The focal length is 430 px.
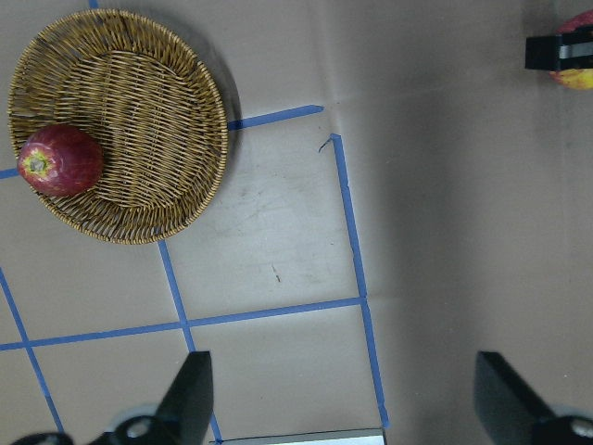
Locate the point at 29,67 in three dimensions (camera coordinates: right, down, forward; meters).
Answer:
(-0.296, -0.167, 0.463)

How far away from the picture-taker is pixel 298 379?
0.58 meters

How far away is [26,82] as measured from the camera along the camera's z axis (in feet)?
1.54

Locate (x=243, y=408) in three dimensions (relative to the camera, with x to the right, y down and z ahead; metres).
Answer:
(-0.085, 0.257, 0.598)

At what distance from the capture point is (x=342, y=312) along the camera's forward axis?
54.2cm

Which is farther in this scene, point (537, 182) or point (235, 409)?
point (235, 409)

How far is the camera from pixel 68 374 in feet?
2.00

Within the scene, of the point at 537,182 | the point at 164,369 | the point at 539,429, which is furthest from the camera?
the point at 164,369

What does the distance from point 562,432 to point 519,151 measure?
42.7 cm

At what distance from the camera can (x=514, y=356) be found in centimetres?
53.6

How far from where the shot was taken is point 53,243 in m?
0.55

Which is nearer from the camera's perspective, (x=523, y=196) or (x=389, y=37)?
(x=389, y=37)

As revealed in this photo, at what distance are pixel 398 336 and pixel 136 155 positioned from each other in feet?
1.27

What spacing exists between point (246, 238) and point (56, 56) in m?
0.29

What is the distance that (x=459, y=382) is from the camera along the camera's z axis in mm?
554

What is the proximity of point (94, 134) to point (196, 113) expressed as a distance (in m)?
0.13

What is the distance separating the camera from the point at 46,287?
57.3 centimetres

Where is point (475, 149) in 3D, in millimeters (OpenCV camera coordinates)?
(186, -79, 471)

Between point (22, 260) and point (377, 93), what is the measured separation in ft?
1.62

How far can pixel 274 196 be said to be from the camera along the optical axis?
50.8 centimetres

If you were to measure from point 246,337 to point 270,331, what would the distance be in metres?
0.03

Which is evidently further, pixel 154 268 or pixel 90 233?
pixel 154 268

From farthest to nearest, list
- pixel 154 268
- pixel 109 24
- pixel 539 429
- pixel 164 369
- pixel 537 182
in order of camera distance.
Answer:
pixel 164 369 → pixel 154 268 → pixel 537 182 → pixel 109 24 → pixel 539 429
